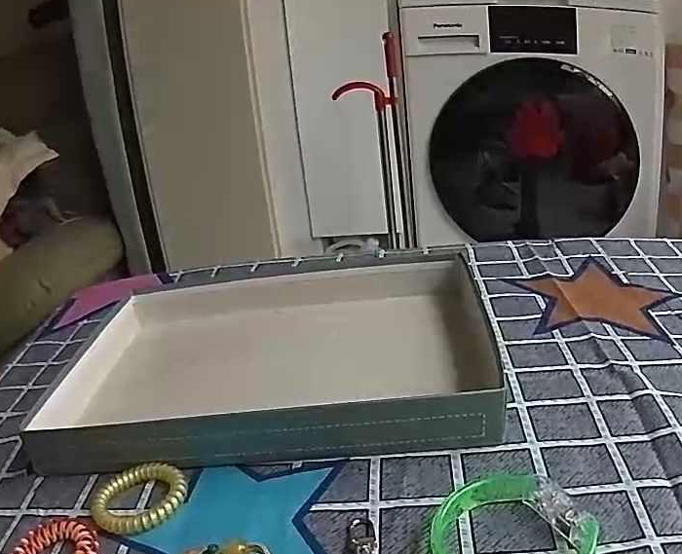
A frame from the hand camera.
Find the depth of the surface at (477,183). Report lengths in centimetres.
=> roughly 138.6 cm
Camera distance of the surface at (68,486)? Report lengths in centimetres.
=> roughly 32.5 cm
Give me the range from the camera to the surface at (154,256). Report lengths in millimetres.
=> roughly 1310 mm
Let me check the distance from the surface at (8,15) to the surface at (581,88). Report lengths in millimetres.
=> roughly 2015 mm
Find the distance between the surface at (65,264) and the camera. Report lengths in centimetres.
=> roughly 108.4 cm
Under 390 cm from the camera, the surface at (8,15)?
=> yep
